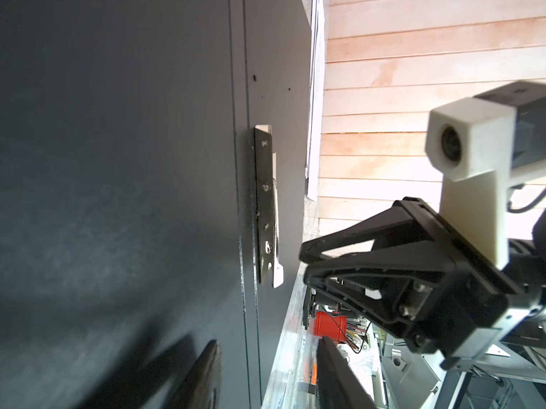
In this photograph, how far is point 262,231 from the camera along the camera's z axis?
154 mm

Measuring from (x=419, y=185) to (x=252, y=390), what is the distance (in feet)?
2.638

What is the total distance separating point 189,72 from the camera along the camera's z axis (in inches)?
3.11

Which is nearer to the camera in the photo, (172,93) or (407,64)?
(172,93)

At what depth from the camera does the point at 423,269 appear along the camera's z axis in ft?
0.453

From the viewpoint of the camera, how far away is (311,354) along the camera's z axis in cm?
80.4

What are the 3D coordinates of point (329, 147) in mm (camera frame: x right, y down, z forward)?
(185, -175, 810)

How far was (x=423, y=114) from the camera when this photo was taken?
2.368ft

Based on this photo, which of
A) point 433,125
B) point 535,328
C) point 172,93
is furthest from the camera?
point 535,328

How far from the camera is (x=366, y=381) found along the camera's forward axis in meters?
0.914

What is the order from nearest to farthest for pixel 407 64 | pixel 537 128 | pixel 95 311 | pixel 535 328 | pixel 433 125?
pixel 95 311 → pixel 537 128 → pixel 433 125 → pixel 535 328 → pixel 407 64

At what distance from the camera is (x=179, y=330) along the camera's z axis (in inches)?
3.21

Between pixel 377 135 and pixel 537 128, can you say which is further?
pixel 377 135

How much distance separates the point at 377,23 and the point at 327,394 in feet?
2.733

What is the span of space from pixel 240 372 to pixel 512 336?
0.232 meters

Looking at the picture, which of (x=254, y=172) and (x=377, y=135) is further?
(x=377, y=135)

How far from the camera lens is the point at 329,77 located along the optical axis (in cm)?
74.3

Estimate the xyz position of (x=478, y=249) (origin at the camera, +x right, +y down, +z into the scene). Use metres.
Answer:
(0.125, 0.026, 0.149)

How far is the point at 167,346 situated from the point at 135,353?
0.56 inches

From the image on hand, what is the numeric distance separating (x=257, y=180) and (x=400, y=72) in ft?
2.443

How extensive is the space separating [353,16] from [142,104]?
2.655 feet

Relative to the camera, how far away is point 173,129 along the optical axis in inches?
2.88

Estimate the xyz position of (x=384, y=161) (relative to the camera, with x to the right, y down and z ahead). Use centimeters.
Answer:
(35.7, -12.6, 78.7)
